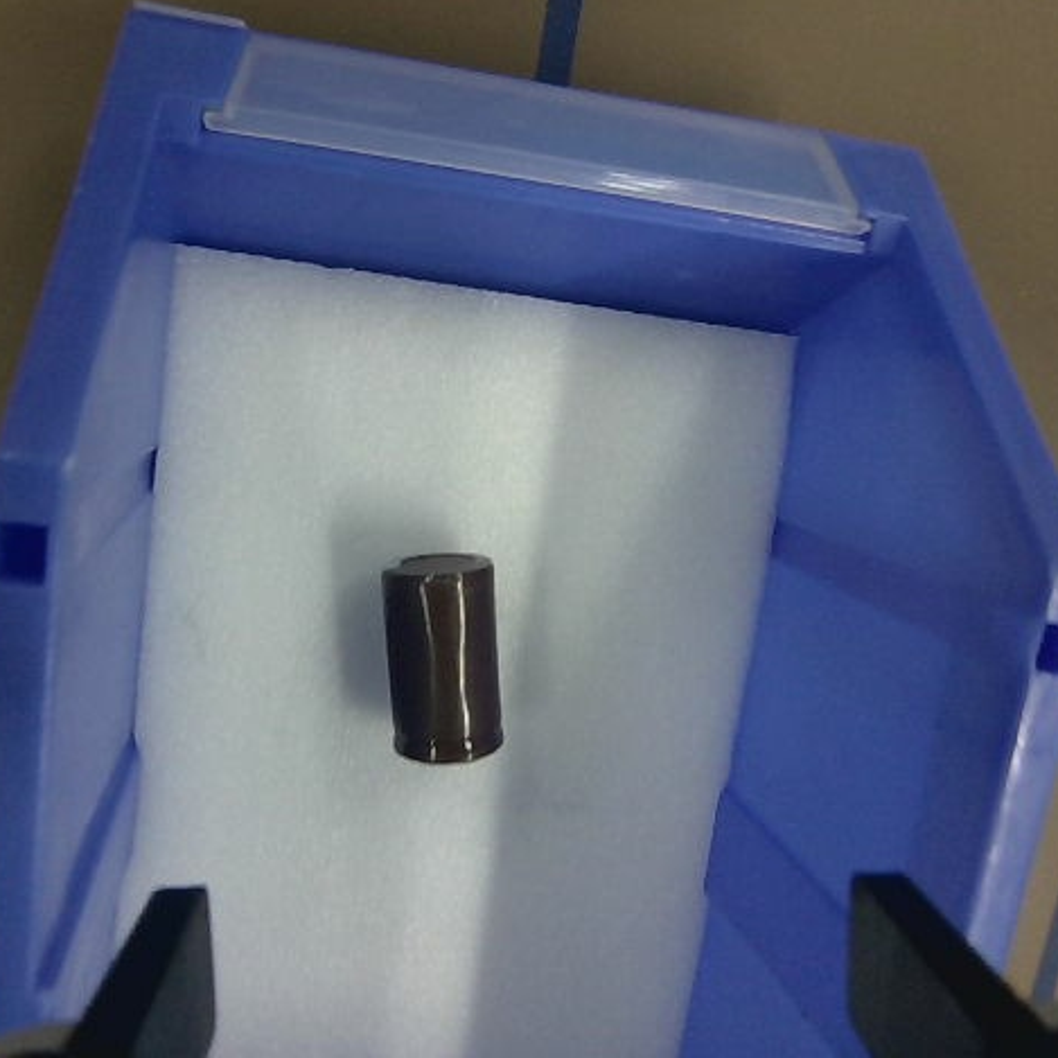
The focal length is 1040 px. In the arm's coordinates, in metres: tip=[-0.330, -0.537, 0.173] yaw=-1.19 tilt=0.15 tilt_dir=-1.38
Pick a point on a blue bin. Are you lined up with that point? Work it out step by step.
Blue bin: at (889, 540)
Spot straight below the gripper: (428, 687)
Gap right in the image ≈ 0.113 m
Gap up in the image ≈ 0.039 m
Image right, in the arm's axes = (cos(yaw), sin(yaw)) = (cos(-1.19), sin(-1.19)) = (0.372, -0.928)
Image up, in the arm's axes = (-sin(yaw), cos(yaw)) = (0.928, 0.372)
Move = gap right * image right + gap up * image up = 0.113 * (0.372, -0.928) + 0.039 * (0.928, 0.372) = (0.078, -0.090) m
New position = tip + move = (-0.330, -0.537) + (0.078, -0.090) = (-0.252, -0.627) m
Distance to move = sqrt(0.078^2 + (-0.090)^2) = 0.119 m
Lined up (within 0.02 m)? 0.119 >= 0.02, so no
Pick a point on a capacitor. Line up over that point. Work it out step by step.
Capacitor: at (441, 655)
Spot straight below the gripper: (428, 687)
Gap right in the image ≈ 0.004 m
Gap up in the image ≈ 0.009 m
Image right, in the arm's axes = (cos(yaw), sin(yaw)) = (cos(-1.19), sin(-1.19)) = (0.372, -0.928)
Image up, in the arm's axes = (-sin(yaw), cos(yaw)) = (0.928, 0.372)
Move = gap right * image right + gap up * image up = 0.004 * (0.372, -0.928) + 0.009 * (0.928, 0.372) = (0.010, 0.000) m
New position = tip + move = (-0.330, -0.537) + (0.010, 0.000) = (-0.320, -0.537) m
Distance to move = sqrt(0.010^2 + 0.000^2) = 0.010 m
Lined up before the move (within 0.02 m)? 0.010 < 0.02, so yes
